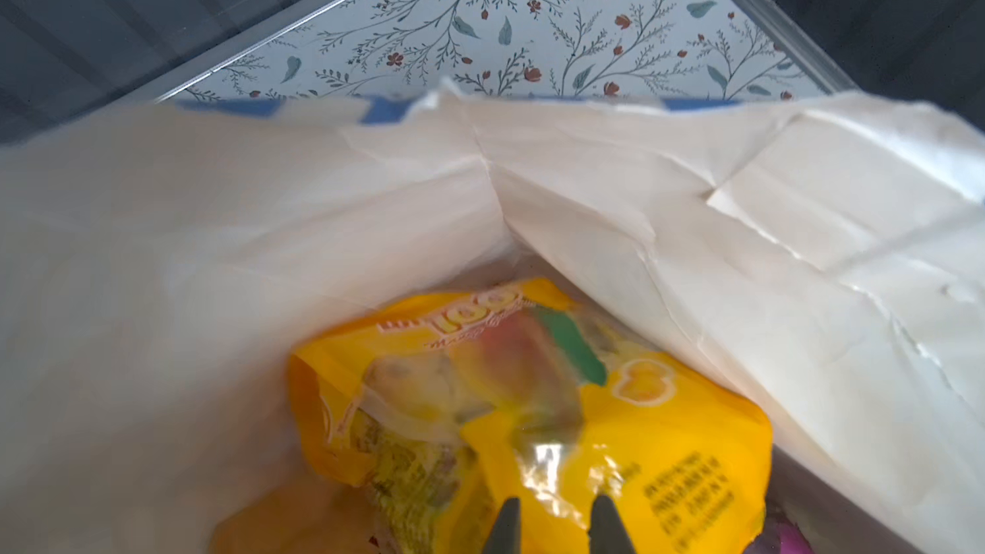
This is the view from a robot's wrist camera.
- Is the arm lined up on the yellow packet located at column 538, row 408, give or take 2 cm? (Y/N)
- Y.
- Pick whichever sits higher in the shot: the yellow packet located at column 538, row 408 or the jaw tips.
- In the shot, the yellow packet located at column 538, row 408 appears higher than the jaw tips.
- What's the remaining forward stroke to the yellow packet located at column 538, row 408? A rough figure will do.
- 4 cm more.
